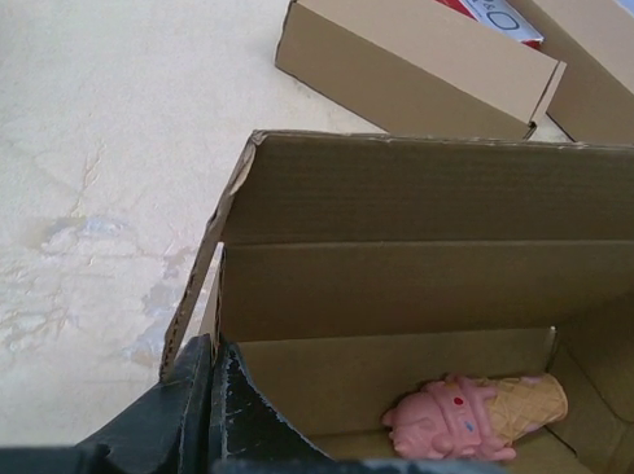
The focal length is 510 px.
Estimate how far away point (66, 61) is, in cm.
34.7
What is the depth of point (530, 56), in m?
0.354
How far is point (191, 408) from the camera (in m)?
0.095
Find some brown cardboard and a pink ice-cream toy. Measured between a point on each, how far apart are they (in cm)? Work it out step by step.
Brown cardboard: pixel (375, 45), depth: about 33.0 cm
Pink ice-cream toy: pixel (459, 416), depth: about 20.6 cm
Offset across the image: about 20.8 cm
Depth offset = 33.0 - 20.6 = 12.4 cm
Straight-line distance = sqrt(offset across the image^2 + depth offset^2) = sqrt(20.8^2 + 12.4^2) = 24.2 cm
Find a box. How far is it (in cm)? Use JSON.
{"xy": [600, 105], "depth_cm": 36.9}
